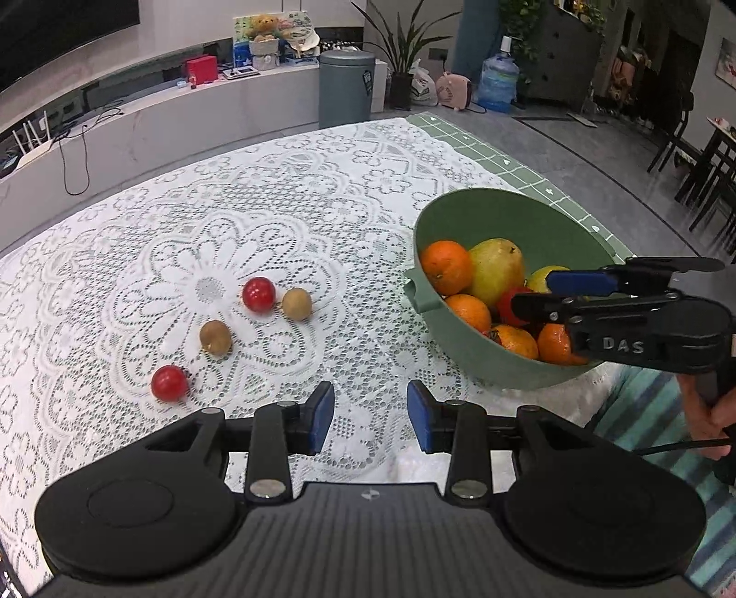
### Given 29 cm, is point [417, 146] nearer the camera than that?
Nope

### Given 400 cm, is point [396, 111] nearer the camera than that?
Yep

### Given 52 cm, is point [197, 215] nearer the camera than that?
Yep

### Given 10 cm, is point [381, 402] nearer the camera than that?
Nope

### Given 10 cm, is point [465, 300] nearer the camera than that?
Nope

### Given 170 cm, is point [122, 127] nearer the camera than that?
Yep

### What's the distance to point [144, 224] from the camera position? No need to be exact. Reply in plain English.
Close to 36 cm.

